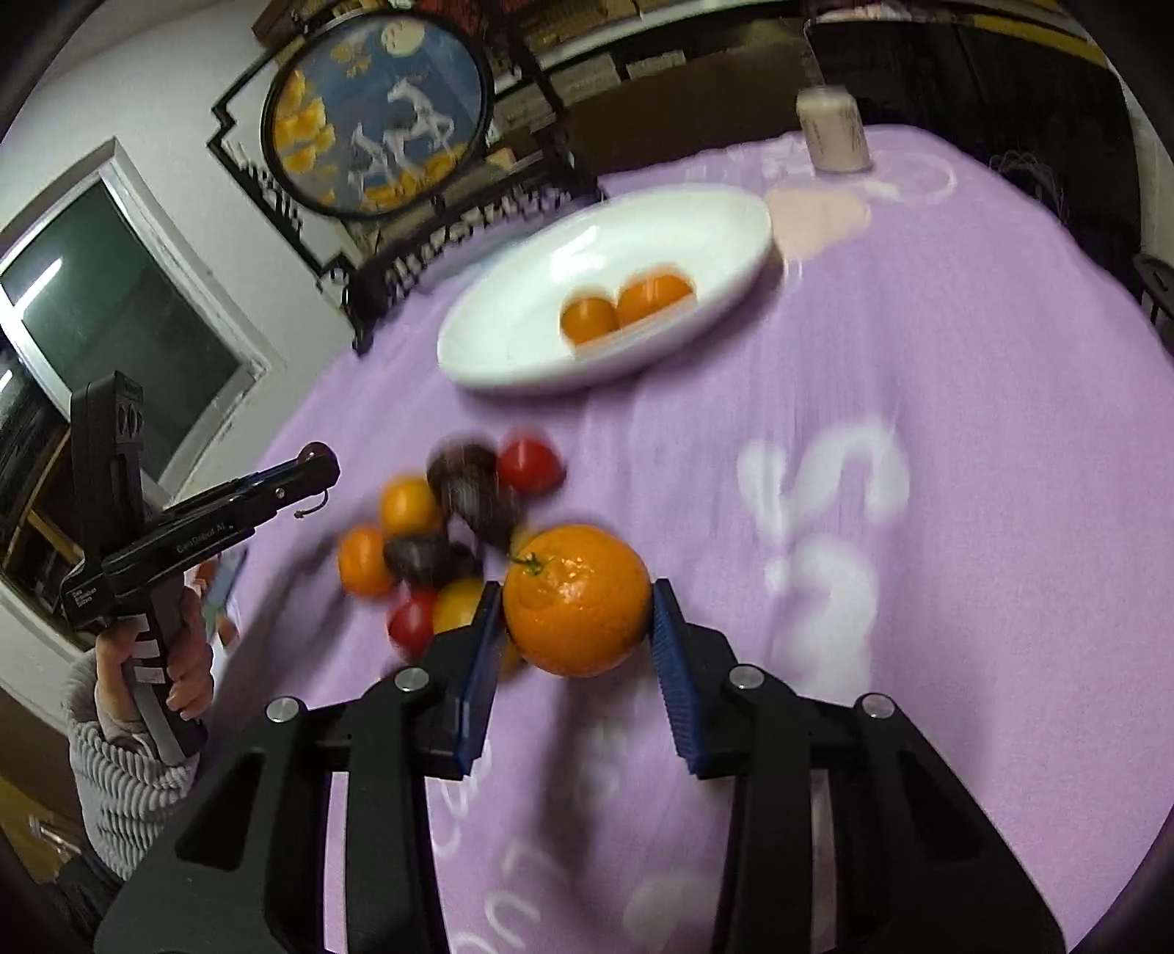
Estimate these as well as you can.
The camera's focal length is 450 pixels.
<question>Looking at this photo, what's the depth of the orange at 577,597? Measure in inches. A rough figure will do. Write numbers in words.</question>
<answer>four inches</answer>
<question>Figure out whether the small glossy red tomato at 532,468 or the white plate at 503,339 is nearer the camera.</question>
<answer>the small glossy red tomato</answer>
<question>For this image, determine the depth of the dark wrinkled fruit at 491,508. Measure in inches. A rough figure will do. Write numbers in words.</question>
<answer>seven inches</answer>
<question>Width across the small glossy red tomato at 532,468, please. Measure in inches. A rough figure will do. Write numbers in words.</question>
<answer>one inch</answer>
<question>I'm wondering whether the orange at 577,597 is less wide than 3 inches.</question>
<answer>yes</answer>
